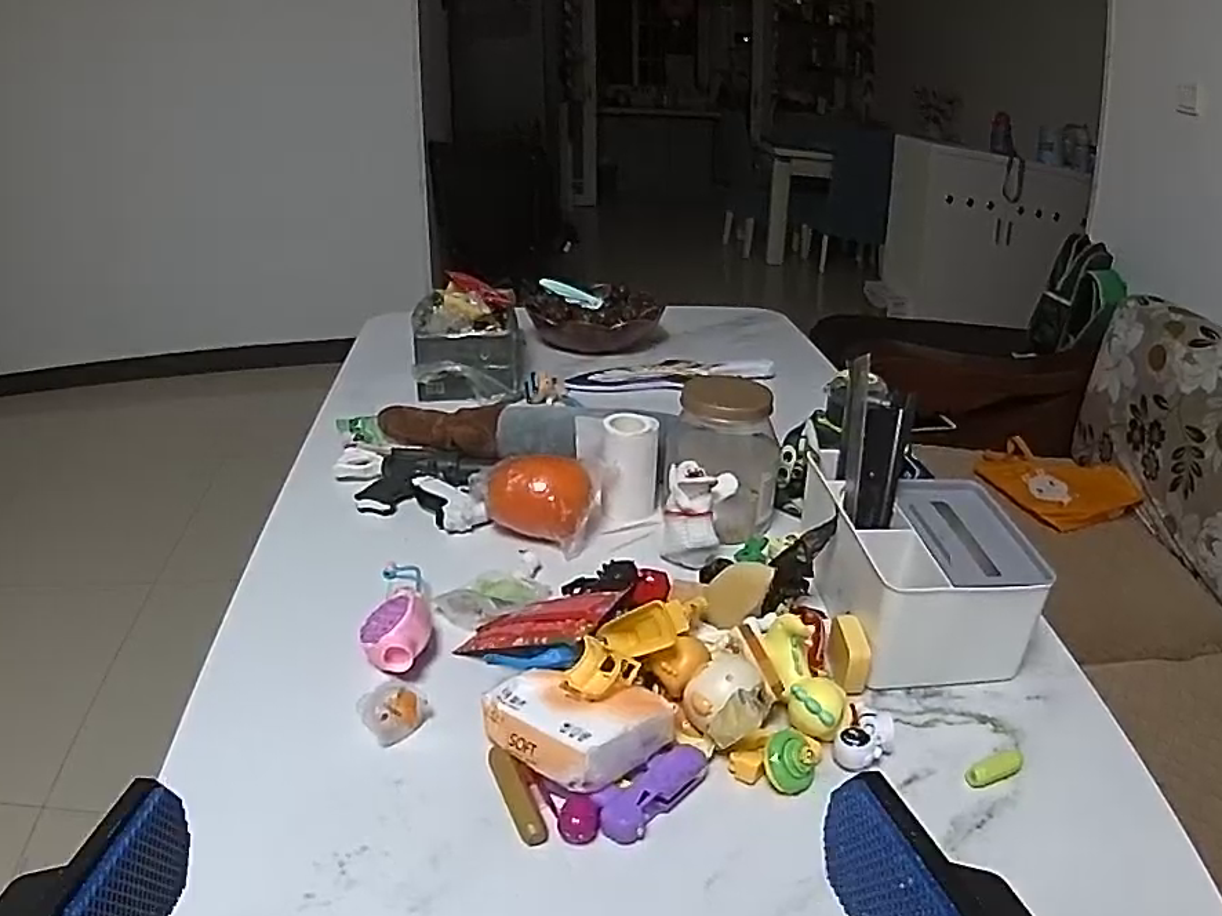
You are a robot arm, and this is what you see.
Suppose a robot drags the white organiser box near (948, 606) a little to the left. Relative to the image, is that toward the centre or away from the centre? toward the centre
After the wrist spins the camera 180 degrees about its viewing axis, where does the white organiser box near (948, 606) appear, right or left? left
